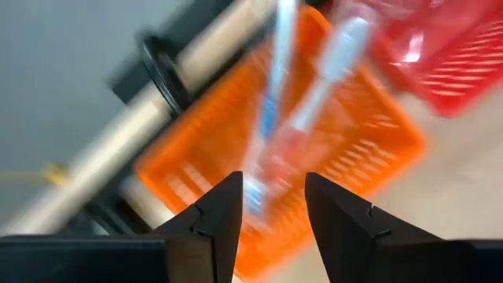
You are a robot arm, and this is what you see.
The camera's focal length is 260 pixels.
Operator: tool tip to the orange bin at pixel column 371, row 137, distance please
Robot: Close to 0.113 meters.
